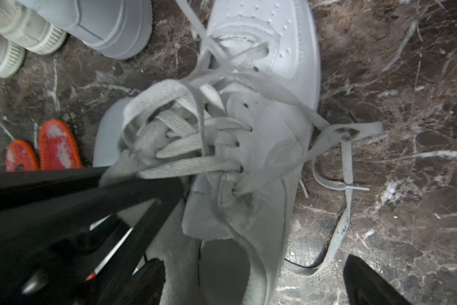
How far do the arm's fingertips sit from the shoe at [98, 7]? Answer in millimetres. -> ~245 mm
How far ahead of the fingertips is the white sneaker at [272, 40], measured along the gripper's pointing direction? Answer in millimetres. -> ~101 mm
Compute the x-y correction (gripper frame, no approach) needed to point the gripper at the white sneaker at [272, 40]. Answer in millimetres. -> right by 14 mm; up by 95 mm
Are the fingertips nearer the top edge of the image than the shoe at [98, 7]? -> no
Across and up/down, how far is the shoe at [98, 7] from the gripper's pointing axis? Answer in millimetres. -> left by 144 mm; up by 122 mm
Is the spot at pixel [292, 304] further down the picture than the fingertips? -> yes
